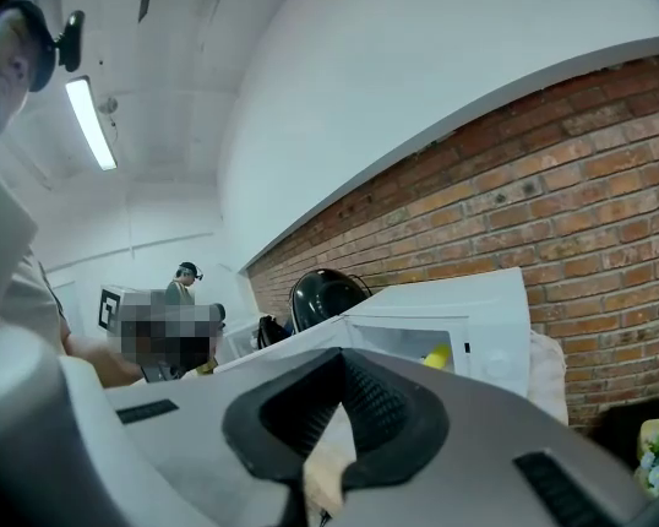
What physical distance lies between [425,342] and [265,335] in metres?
1.20

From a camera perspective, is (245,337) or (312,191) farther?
(245,337)

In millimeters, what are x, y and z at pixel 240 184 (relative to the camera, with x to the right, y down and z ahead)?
(-860, -742, 1608)

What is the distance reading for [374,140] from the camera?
0.48 metres

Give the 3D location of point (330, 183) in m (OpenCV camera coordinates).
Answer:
(-0.001, -0.309, 0.676)

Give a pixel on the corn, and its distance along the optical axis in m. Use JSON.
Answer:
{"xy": [439, 359], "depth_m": 0.407}

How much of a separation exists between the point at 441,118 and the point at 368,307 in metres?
0.53

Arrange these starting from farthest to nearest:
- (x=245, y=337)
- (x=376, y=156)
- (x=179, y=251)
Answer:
1. (x=179, y=251)
2. (x=245, y=337)
3. (x=376, y=156)

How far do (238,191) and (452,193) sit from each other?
187.9 cm

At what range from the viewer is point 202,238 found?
2.50 meters

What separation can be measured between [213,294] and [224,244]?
0.76m

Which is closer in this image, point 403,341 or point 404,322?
point 404,322

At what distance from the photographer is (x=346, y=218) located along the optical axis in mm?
841

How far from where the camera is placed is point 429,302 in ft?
1.22

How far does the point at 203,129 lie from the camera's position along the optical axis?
1.66 m

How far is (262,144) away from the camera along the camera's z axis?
3.537 ft

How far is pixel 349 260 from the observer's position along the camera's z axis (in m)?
0.89

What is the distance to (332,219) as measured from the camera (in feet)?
3.00
